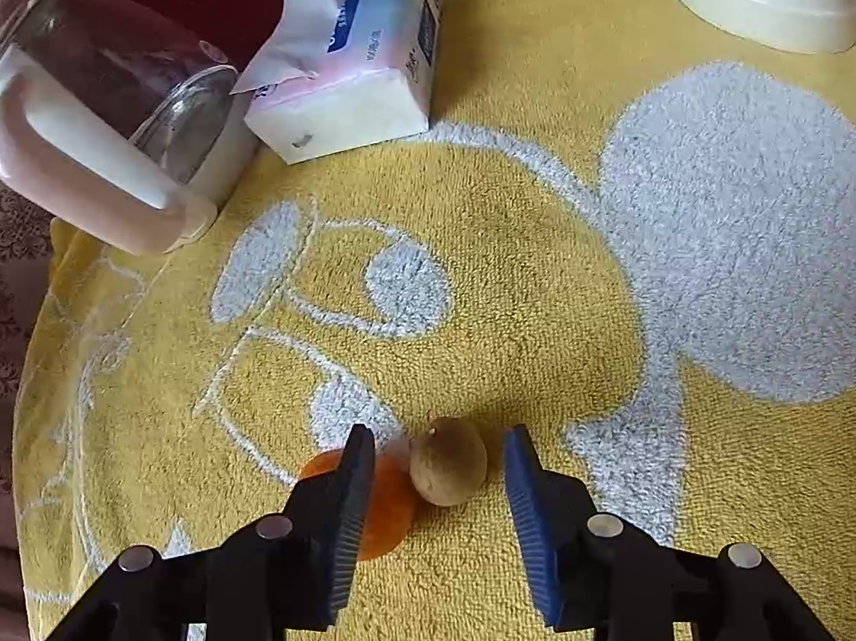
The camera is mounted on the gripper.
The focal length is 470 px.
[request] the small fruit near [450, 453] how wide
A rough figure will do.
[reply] 2 cm.
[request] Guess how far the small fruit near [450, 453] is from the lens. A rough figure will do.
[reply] 14 cm.
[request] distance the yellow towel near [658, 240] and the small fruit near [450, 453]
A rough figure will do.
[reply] 10 cm.
